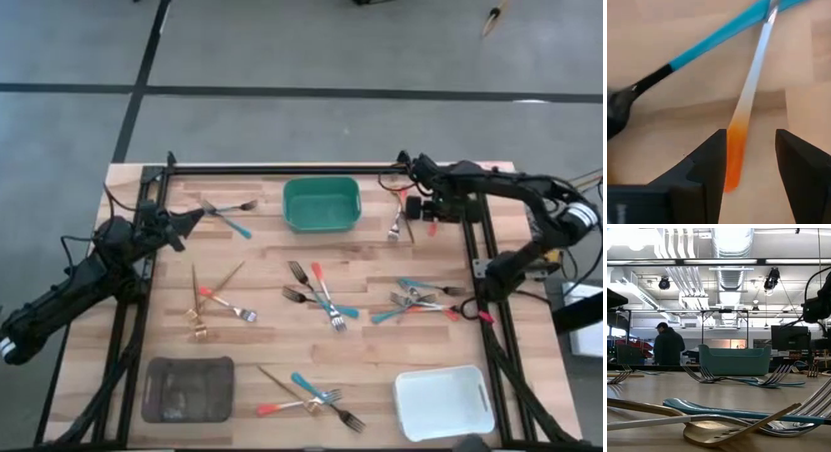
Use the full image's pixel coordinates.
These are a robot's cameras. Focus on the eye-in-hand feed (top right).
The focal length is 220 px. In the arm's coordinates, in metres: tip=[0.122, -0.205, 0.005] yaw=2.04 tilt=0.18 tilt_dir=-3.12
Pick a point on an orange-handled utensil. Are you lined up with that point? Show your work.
Orange-handled utensil: pixel (744, 112)
Where the gripper would land: (751, 129)
Offset right in the image ≈ -0.005 m
Offset up in the image ≈ 0.010 m
Image right, in the arm's axes = (cos(yaw), sin(yaw)) = (cos(2.04), sin(2.04)) = (-0.452, 0.892)
Image up, in the arm's axes = (-sin(yaw), cos(yaw)) = (-0.892, -0.452)
Move = offset right × image right + offset up × image up = -0.005 × (-0.452, 0.892) + 0.010 × (-0.892, -0.452) = (-0.007, -0.009) m
Goal = tip + move = (0.122, -0.205) + (-0.007, -0.009) = (0.115, -0.214) m
Distance to move = √((-0.007)² + (-0.009)²) = 0.011 m
Lined up (within 0.02 m)? 0.011 < 0.02, so yes
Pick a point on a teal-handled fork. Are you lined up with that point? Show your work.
Teal-handled fork: pixel (625, 99)
Where the gripper would land: (751, 129)
Offset right in the image ≈ -0.068 m
Offset up in the image ≈ 0.020 m
Image right, in the arm's axes = (cos(yaw), sin(yaw)) = (cos(2.04), sin(2.04)) = (-0.452, 0.892)
Image up, in the arm's axes = (-sin(yaw), cos(yaw)) = (-0.892, -0.452)
Move = offset right × image right + offset up × image up = -0.068 × (-0.452, 0.892) + 0.020 × (-0.892, -0.452) = (0.013, -0.070) m
Goal = tip + move = (0.122, -0.205) + (0.013, -0.070) = (0.135, -0.275) m
Distance to move = √(0.013² + (-0.070)²) = 0.071 m
Lined up (within 0.02 m)? 0.071 ≥ 0.02, so no
